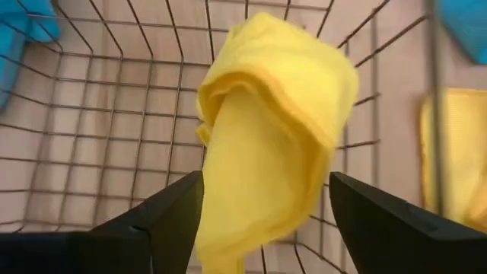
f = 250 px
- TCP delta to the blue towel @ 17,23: left: 20.6 cm, up: 7.4 cm, forward: 13.6 cm
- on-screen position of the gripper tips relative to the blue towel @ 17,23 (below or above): below
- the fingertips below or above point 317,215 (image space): above
